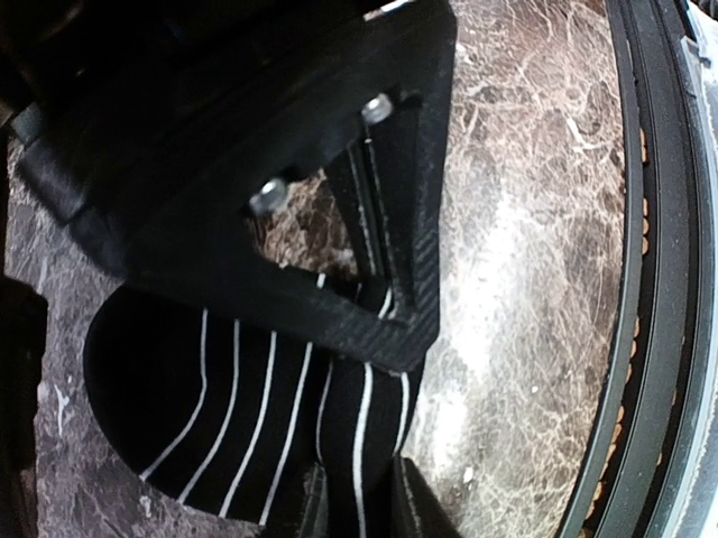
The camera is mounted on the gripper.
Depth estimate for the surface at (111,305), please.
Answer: 96 millimetres
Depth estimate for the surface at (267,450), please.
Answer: 93 millimetres
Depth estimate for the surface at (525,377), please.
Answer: 110 millimetres
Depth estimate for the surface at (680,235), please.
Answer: 121 millimetres
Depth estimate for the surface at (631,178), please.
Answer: 126 millimetres
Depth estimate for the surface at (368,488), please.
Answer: 80 millimetres
